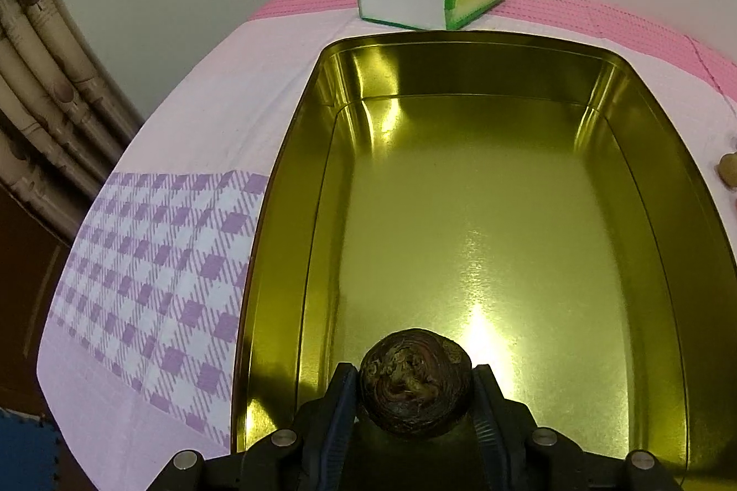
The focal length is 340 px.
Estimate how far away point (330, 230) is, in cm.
15.6
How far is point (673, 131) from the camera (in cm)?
11.3
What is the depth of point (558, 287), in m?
0.141
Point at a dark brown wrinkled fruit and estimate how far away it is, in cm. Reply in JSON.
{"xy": [416, 390], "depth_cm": 10.3}
